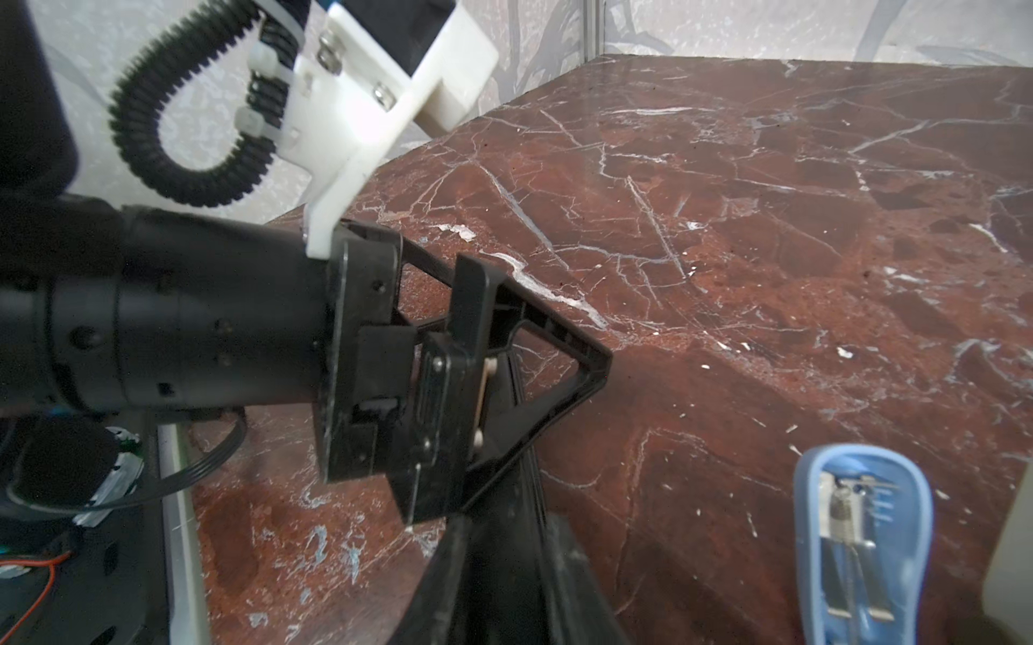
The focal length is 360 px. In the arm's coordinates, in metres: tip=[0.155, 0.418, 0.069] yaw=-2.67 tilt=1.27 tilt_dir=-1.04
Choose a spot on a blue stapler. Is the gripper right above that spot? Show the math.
Blue stapler: pixel (862, 500)
Spot straight below the gripper: (532, 592)
Gap right in the picture ≈ 0.102 m
Gap up in the picture ≈ 0.009 m
Picture right, in the arm's axes = (cos(yaw), sin(yaw)) = (cos(-2.67), sin(-2.67)) = (-0.891, -0.454)
Picture up, in the arm's axes = (-sin(yaw), cos(yaw)) = (0.454, -0.891)
Move = gap right · picture right + gap up · picture up = 0.102 · (-0.891, -0.454) + 0.009 · (0.454, -0.891) = (-0.087, -0.054) m
New position = tip + move = (0.155, 0.418) + (-0.087, -0.054) = (0.068, 0.364) m
Length of the move = √((-0.087)² + (-0.054)²) = 0.102 m
Lined up (within 0.02 m)? 0.102 ≥ 0.02, so no
